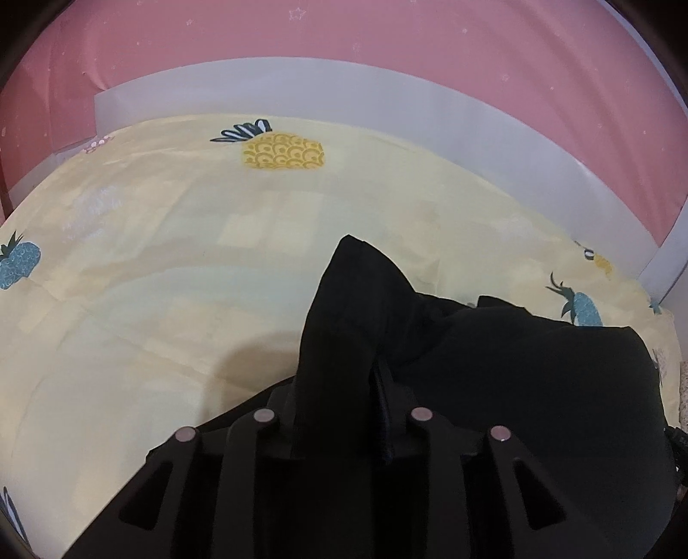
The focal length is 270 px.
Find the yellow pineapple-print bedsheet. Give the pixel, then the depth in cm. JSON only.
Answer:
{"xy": [172, 267], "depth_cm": 19.3}

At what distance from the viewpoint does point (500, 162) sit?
381mm

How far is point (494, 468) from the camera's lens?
52 mm

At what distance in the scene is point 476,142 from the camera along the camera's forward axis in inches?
14.45

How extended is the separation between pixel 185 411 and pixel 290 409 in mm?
93

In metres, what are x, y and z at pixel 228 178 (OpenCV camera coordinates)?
(-0.135, -0.141, 0.275)

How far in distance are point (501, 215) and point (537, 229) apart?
0.100 meters

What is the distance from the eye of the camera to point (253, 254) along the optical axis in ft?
0.719

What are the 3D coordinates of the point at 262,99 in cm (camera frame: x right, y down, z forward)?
(-14.0, -35.1, 36.5)

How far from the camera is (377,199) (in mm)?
293

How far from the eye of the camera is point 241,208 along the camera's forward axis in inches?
9.84

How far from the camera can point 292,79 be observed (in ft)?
1.099

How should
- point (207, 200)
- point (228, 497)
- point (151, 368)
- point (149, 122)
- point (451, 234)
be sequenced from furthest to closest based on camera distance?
1. point (149, 122)
2. point (451, 234)
3. point (207, 200)
4. point (151, 368)
5. point (228, 497)

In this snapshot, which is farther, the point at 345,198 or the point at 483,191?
the point at 483,191

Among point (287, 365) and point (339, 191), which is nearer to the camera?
point (287, 365)

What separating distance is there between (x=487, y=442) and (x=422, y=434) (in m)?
0.022

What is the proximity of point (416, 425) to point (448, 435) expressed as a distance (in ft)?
0.036

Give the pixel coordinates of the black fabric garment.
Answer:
(538, 370)

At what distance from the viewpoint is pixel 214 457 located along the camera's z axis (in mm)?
63
